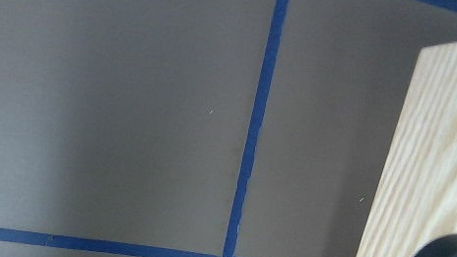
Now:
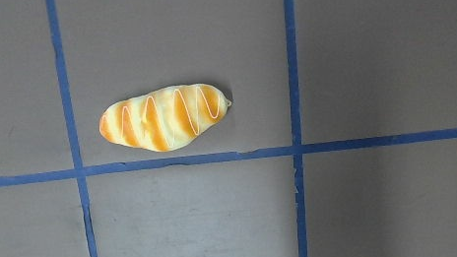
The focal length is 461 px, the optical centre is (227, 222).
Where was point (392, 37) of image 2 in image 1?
[67, 107]
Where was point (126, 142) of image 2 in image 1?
out of view
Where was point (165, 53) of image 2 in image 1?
out of view
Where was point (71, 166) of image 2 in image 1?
out of view
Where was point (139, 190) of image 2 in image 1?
out of view
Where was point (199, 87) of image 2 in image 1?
out of view
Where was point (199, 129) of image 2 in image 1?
out of view
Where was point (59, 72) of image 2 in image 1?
out of view
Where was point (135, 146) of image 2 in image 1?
out of view
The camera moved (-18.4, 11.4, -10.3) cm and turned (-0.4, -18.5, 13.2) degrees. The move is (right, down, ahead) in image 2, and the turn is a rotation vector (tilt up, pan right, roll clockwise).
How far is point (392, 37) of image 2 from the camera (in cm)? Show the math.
In image 1: (67, 107)
Lens distortion: small
With the camera's turn undone = (67, 107) rotated by (0.4, 18.5, -13.2) degrees = (200, 132)
Shift in x = 200 - 392 = -192 px
Pixels from centre = 200 - 227 = -27 px
Depth = (focal length · move right - pixels from centre · move ahead) / shift = (461 · (-18.4) - (-27) · (-10.3)) / (-192) = (-8482.4 - 278.1) / (-192) = -8760.5 / (-192) = 45.6 cm
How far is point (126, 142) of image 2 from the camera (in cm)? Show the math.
In image 1: out of view, so can't triangulate
Estimated depth ≈ 47.8 cm
